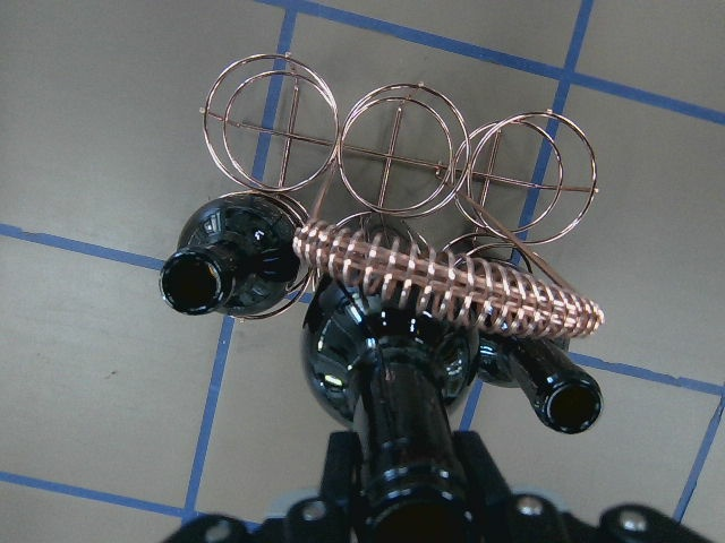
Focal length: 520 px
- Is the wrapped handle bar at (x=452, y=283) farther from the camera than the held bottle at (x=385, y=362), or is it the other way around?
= held bottle
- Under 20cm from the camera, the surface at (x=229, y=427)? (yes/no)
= no
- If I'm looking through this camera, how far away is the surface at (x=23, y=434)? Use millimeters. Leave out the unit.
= 491
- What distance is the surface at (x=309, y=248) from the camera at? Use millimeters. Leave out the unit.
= 148
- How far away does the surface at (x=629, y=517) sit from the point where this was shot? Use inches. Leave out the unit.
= 4.1
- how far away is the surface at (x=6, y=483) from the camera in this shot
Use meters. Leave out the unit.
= 0.500
